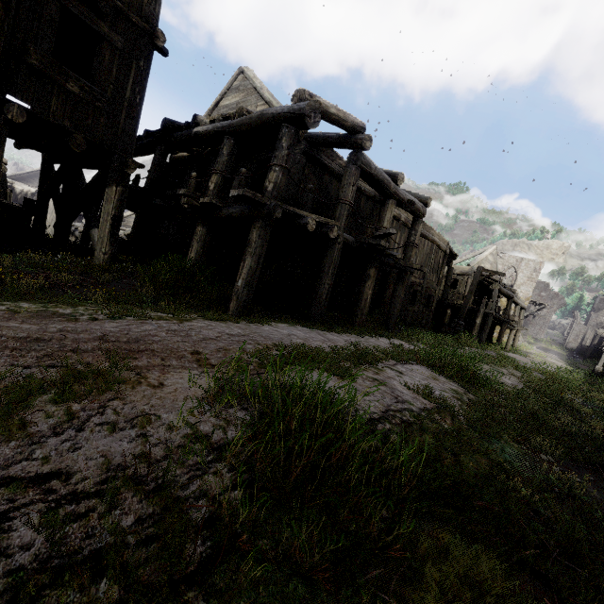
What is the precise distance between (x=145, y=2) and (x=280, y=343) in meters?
7.97

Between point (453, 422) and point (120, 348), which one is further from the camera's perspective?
point (453, 422)

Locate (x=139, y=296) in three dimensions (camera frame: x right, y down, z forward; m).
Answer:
(-3.19, -0.10, 5.91)

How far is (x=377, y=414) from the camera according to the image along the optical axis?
3.33 m

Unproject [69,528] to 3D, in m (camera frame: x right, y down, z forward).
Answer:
(-1.08, 1.05, 1.40)

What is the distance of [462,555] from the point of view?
1.97m

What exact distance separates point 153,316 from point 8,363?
200 centimetres

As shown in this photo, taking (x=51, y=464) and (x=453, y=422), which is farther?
(x=453, y=422)

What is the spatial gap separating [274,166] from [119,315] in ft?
14.3

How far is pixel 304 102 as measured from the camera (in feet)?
20.9

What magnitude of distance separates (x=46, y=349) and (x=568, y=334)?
72583mm

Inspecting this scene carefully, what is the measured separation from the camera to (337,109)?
747cm

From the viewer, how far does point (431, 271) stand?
18.8 meters

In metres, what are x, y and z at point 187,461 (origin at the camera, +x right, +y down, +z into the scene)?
(-0.75, 1.04, 1.96)

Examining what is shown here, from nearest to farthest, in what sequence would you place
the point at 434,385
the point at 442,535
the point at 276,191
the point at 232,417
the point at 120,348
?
the point at 442,535 < the point at 232,417 < the point at 120,348 < the point at 434,385 < the point at 276,191

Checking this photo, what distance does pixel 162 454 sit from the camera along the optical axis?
1.98 metres

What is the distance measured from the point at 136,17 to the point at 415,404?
9.28m

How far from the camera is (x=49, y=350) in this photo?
2.83 metres

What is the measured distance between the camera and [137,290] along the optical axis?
19.7ft

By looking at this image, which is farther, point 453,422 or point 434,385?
point 434,385

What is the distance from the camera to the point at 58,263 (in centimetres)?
650

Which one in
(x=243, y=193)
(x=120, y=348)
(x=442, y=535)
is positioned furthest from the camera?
(x=243, y=193)

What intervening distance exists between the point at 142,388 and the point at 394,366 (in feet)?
15.1
